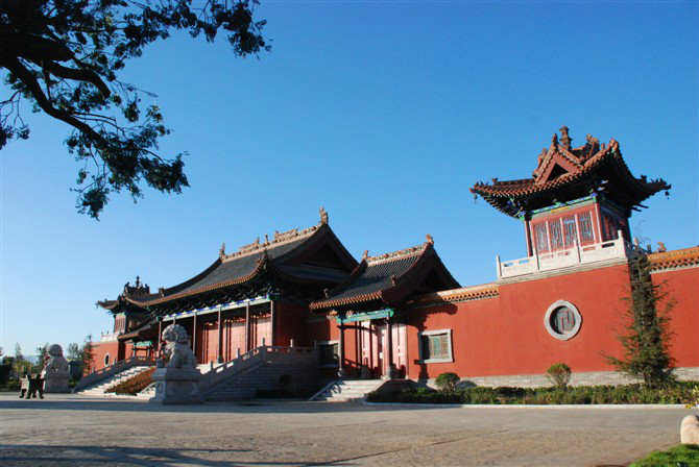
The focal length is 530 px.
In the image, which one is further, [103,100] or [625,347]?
[625,347]

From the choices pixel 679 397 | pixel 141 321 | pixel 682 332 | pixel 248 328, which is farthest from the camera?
pixel 141 321

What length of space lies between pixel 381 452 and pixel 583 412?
672cm

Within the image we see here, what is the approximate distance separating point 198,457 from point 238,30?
439 cm

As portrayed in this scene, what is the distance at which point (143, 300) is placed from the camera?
28984 millimetres

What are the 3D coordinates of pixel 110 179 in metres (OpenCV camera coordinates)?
(-2.82, -0.63, 6.21)

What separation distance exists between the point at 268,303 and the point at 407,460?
1771cm

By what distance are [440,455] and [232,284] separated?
17732 millimetres

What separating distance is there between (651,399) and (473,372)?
240 inches

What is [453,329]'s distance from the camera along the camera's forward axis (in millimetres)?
17422

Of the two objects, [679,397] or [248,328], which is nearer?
[679,397]

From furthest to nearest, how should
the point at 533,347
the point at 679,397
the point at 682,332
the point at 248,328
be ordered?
1. the point at 248,328
2. the point at 533,347
3. the point at 682,332
4. the point at 679,397

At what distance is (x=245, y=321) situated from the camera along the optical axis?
77.8 feet

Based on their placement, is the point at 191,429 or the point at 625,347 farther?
the point at 625,347

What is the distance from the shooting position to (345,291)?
67.3ft

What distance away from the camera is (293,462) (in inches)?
196

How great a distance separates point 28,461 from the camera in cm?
489

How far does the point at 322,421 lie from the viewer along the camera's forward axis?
945 cm

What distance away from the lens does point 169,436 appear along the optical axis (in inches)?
275

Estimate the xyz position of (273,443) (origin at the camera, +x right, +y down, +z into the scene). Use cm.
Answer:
(-90, 250, 629)

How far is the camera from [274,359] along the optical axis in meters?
19.8

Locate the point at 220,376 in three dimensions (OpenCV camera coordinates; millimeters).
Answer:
(-4297, 4784, 17594)

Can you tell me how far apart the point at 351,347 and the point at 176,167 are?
15.3m
